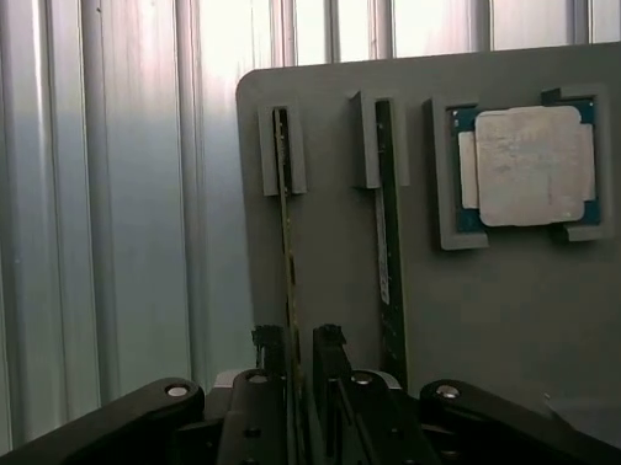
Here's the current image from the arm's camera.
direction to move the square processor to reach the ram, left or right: left
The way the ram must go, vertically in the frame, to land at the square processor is up.
